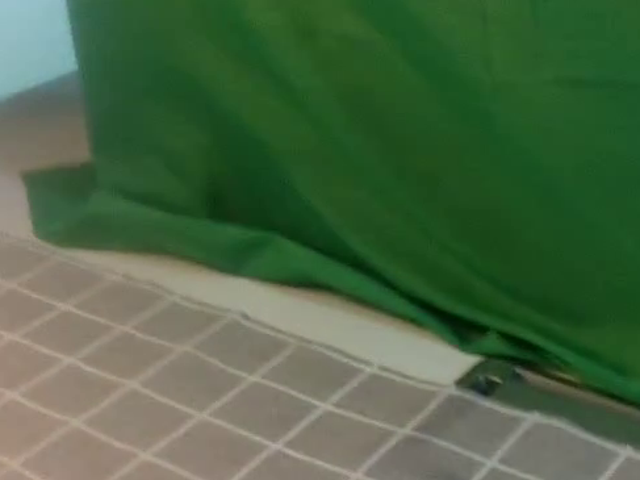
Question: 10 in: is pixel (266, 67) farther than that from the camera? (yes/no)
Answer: Yes

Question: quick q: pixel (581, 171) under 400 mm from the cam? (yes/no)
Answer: No

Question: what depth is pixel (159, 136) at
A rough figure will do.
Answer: ~76 cm

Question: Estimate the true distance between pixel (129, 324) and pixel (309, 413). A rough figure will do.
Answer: ~14 cm

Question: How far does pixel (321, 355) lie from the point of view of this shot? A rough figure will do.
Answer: ~63 cm

